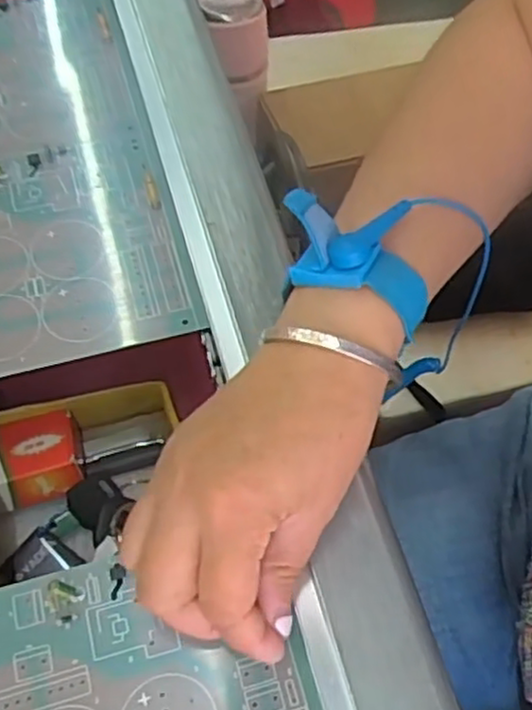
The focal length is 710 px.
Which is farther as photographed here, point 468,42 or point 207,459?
point 468,42

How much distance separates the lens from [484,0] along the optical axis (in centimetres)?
34.6

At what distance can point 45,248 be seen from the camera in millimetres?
365

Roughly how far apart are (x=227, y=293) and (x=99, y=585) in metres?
0.144

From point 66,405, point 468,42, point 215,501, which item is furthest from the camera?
point 66,405

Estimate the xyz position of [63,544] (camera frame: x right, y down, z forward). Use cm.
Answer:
(-10.4, 9.8, 36.7)

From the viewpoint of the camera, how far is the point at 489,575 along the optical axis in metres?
0.413

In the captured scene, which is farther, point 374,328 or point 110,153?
point 110,153

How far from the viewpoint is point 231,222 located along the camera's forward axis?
14.16 inches

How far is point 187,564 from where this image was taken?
243 mm

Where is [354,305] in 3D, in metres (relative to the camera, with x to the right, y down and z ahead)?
(0.034, -0.018, 0.268)

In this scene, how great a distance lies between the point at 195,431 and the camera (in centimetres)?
25.4

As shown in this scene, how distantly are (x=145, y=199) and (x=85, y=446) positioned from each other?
139 millimetres

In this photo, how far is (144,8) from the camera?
0.442m

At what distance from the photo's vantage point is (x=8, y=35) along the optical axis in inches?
17.48

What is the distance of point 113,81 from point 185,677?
0.321m

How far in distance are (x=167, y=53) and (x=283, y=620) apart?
0.318 metres

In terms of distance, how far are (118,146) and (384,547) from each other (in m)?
0.255

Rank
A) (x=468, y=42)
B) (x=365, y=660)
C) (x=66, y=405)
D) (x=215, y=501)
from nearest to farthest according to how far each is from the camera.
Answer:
1. (x=215, y=501)
2. (x=365, y=660)
3. (x=468, y=42)
4. (x=66, y=405)

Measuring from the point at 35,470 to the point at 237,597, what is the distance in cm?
16.6

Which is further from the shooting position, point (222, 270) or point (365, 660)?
point (222, 270)

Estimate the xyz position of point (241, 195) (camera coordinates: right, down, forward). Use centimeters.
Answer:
(-1.2, -8.0, 36.8)

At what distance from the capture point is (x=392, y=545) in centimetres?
27.6
